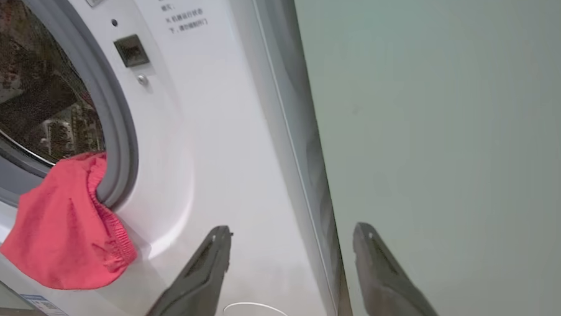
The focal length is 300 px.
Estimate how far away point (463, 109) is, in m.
0.224
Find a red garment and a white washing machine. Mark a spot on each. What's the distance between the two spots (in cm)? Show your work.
Red garment: at (67, 245), depth ≈ 36.9 cm
White washing machine: at (138, 46), depth ≈ 24.1 cm
Difference across the image ≈ 23.9 cm
Depth difference = 36.9 − 24.1 = 12.8 cm
Distance = √(difference across the image² + depth difference²) = √(23.9² + 12.8²) = 27.1 cm
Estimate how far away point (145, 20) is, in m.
0.210
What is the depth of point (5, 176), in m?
0.411
